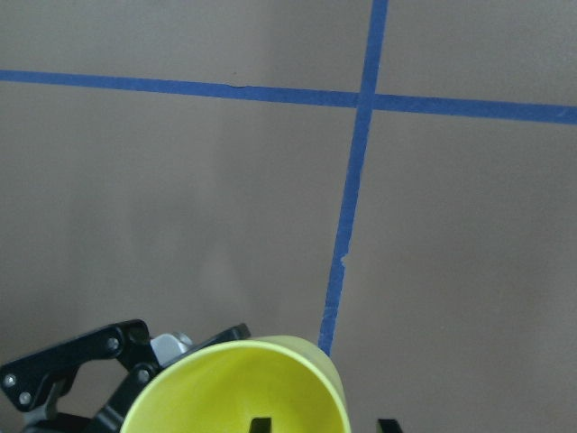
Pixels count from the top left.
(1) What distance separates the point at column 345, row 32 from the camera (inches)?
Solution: Somewhere near 10.8 inches.
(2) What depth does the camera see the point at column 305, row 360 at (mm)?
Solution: It's 141 millimetres away.
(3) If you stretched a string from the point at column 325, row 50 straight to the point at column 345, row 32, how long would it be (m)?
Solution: I get 0.017 metres.
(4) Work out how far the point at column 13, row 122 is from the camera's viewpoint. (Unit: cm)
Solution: 38.7 centimetres.
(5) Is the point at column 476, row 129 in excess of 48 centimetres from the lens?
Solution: no
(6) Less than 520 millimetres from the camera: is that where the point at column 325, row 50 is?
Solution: yes
